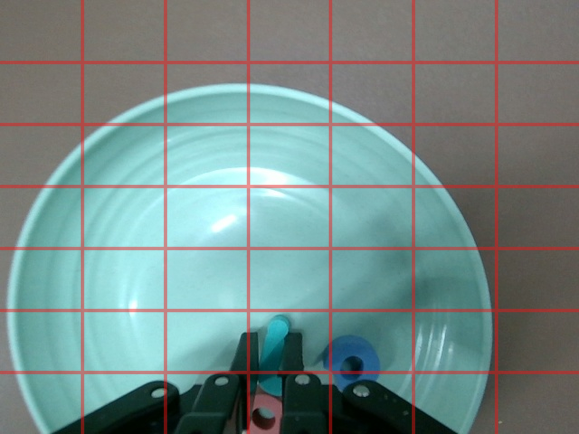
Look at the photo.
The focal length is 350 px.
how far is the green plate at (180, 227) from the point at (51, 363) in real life roughly 8 cm
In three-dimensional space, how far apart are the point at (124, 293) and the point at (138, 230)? Just about 3 cm.
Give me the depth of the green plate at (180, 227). Around 16 cm.
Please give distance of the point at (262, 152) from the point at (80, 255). They're about 10 cm apart.
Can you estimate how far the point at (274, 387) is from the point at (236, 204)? Around 8 cm, point to point.
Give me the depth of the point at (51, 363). The point at (51, 363) sits about 16 cm away.
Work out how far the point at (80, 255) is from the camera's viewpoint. Close to 16 cm.
